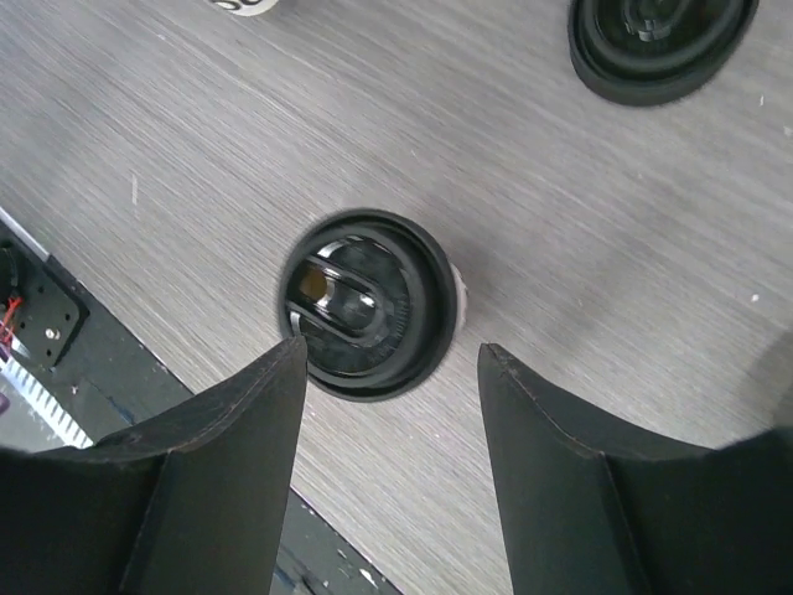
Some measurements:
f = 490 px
What forward distance along the approach axis separates the fingertips from the black lid @ (642, 52) (cm)?
17.1 cm
Left or right: where is the black lid @ (642, 52) relative to the jaws?
right
